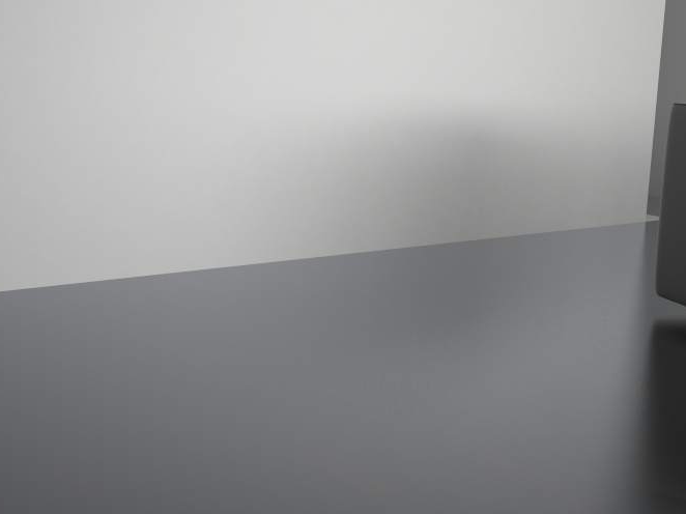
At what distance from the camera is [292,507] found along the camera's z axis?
1.46m

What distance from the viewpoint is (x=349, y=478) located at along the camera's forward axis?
61.9 inches

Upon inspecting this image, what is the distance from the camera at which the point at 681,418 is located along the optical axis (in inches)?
78.2

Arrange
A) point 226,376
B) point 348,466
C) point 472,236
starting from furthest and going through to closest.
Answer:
point 472,236, point 226,376, point 348,466

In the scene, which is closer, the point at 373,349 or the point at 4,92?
the point at 373,349

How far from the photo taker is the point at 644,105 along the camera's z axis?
4.86m

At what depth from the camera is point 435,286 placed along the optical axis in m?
3.05

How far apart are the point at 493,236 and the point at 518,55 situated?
2.69 ft

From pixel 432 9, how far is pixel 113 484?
8.46 ft

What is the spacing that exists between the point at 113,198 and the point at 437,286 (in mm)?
1083

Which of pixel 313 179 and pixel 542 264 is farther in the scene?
pixel 542 264

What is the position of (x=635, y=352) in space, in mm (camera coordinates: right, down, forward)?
(764, 245, 2452)

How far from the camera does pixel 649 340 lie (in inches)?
102

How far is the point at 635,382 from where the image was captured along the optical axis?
2.20 meters

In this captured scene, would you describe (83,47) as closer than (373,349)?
No

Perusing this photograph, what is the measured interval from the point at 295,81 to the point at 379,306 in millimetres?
904

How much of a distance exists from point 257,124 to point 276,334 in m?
0.96

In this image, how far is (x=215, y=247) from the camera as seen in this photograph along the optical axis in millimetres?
3048

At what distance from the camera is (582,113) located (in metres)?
4.46

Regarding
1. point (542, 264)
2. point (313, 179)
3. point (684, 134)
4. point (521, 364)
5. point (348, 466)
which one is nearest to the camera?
point (348, 466)

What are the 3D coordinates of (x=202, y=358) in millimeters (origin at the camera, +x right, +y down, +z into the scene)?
(-320, 226, 2128)

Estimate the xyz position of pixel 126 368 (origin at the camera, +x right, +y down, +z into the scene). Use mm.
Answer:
(-466, 236, 2018)

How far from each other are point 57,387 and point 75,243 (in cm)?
89
